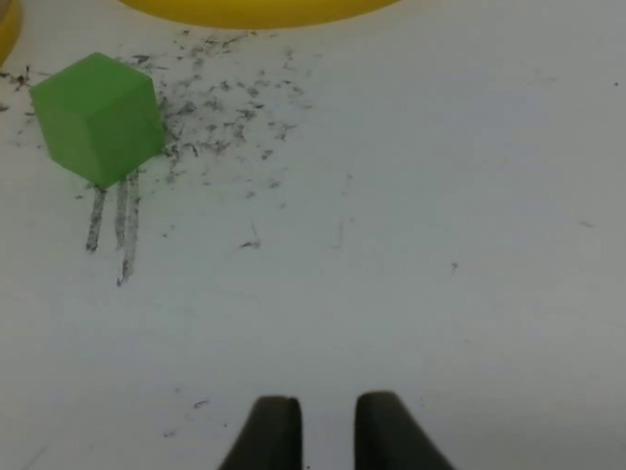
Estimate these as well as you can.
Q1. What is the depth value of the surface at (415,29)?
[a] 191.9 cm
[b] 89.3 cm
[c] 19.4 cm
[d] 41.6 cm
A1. d

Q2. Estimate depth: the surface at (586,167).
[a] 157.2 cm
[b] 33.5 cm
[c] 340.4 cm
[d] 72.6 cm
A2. b

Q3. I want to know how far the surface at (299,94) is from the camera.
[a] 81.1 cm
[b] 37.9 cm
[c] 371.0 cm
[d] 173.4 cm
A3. b

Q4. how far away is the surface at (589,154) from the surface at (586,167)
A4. 0.9 cm.

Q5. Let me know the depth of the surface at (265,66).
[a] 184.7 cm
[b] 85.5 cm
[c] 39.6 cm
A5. c

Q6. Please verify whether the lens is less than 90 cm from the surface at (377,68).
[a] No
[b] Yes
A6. b

